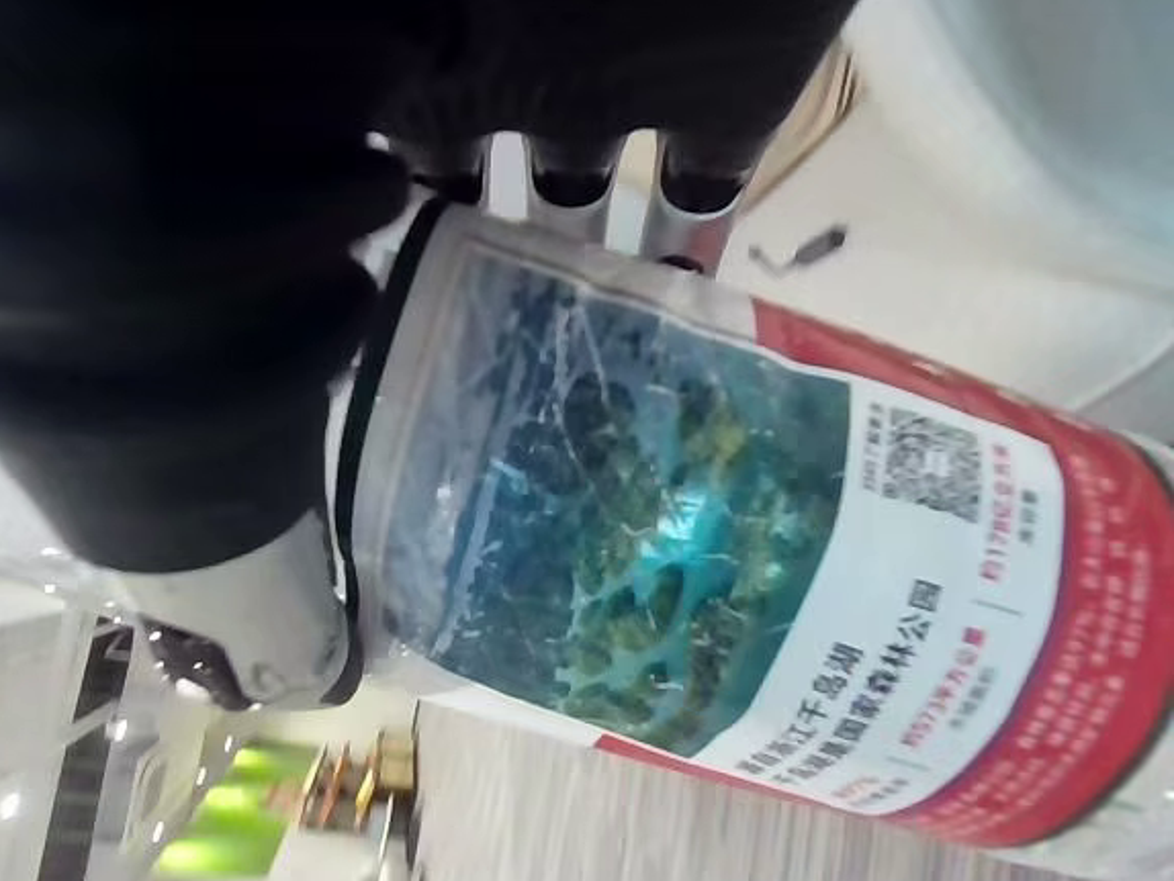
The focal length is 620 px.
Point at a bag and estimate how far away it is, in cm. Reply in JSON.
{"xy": [780, 557], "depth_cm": 8.1}
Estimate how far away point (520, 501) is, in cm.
8.2
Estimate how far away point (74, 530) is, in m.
0.066
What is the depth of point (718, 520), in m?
0.082
